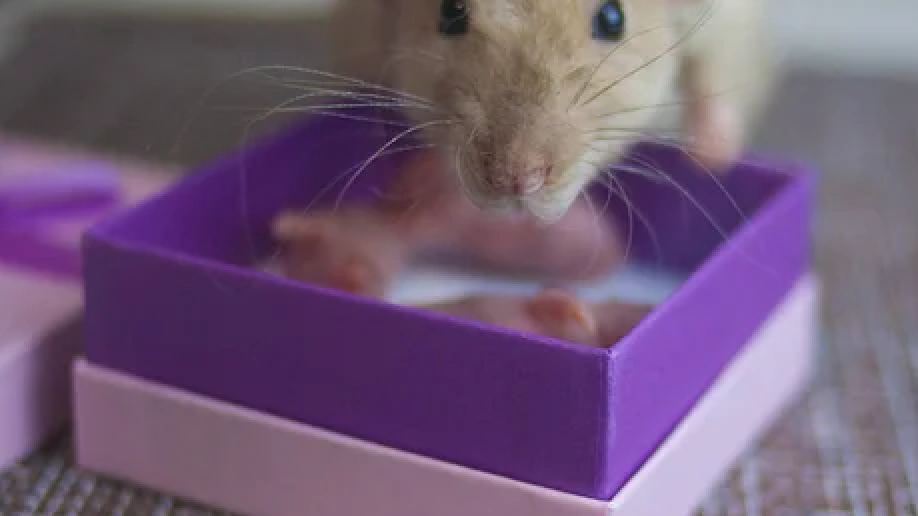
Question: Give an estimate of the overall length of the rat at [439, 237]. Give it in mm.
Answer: 54 mm

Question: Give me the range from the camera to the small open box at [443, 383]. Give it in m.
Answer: 0.308 m

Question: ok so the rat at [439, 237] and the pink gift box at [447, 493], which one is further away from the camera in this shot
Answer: the rat

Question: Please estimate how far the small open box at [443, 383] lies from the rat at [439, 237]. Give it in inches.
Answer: 2.7 in

